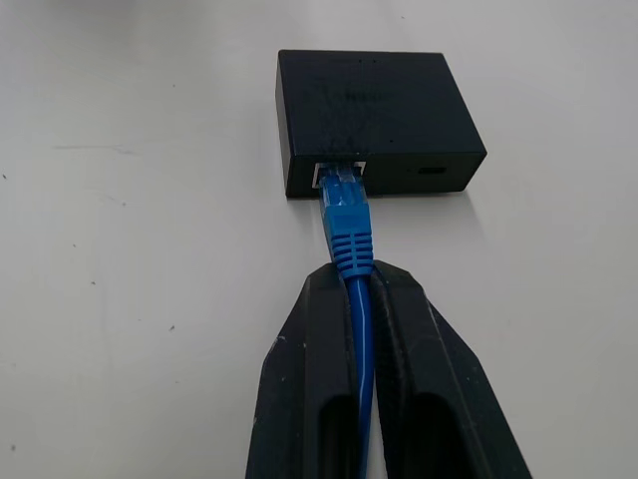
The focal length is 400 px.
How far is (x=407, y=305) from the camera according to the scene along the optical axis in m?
0.072

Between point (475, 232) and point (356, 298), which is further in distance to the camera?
point (475, 232)

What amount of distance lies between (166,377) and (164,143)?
0.074m

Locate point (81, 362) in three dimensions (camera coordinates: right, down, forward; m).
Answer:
(-0.056, 0.030, 0.093)

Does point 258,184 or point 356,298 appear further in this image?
point 258,184

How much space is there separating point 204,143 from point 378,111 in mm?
57

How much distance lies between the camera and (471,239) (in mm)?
121

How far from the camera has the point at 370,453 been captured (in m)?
0.091

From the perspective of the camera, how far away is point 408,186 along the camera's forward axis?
123 mm

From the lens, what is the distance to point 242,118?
0.136m

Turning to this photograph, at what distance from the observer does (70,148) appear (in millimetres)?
123

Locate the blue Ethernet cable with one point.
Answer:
(346, 226)

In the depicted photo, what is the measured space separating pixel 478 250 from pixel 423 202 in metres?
0.023

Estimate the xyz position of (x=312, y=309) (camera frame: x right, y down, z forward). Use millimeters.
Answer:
(0, 13, 72)

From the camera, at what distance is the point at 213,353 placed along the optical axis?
0.097 metres

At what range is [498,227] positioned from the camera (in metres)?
0.124

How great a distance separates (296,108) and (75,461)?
0.328ft
